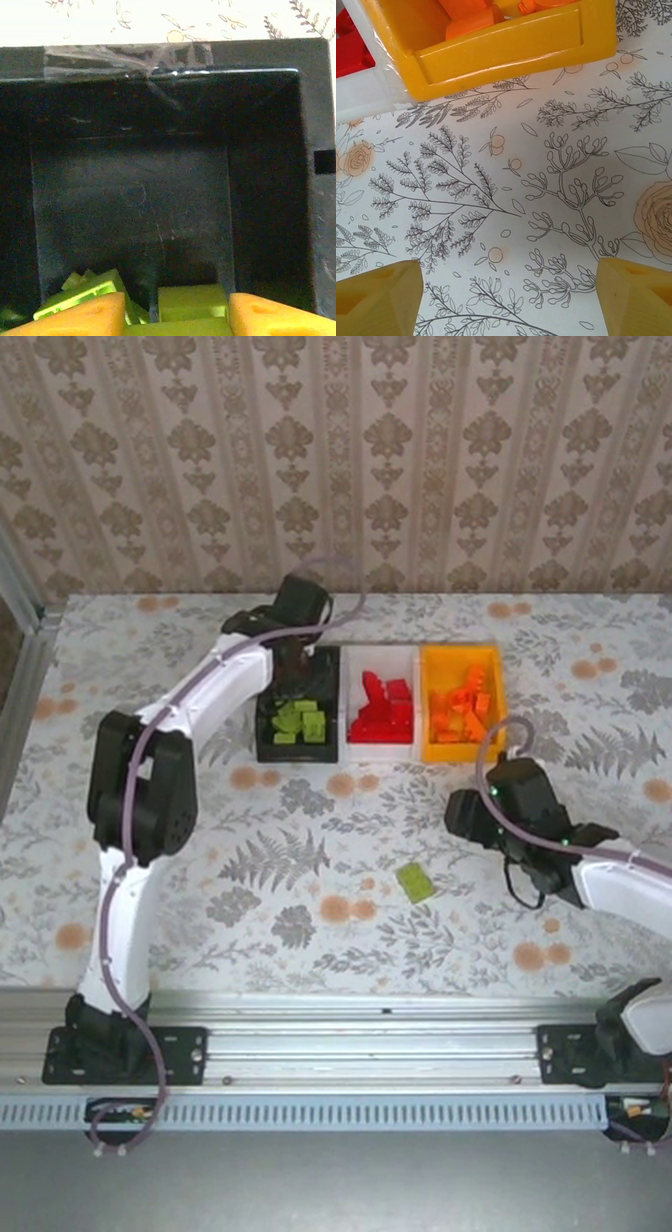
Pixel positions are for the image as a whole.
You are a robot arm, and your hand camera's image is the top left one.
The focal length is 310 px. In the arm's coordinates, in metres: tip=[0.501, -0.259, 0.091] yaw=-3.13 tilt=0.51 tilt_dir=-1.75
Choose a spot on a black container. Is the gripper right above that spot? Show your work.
Black container: at (130, 192)
Where the gripper would land: (178, 307)
Error right in the image ≈ -0.017 m
Error up in the image ≈ 0.037 m
Image right, in the arm's axes = (cos(yaw), sin(yaw)) = (cos(-3.13), sin(-3.13)) = (-1.000, -0.012)
Image up, in the arm's axes = (-sin(yaw), cos(yaw)) = (0.012, -1.000)
Move = error right · image right + error up · image up = -0.017 · (-1.000, -0.012) + 0.037 · (0.012, -1.000) = (0.017, -0.037) m
Goal = tip + move = (0.501, -0.259) + (0.017, -0.037) = (0.518, -0.296) m
Length of the move = √(0.017² + (-0.037)²) = 0.041 m
Lined up (within 0.02 m)? 0.041 ≥ 0.02, so no
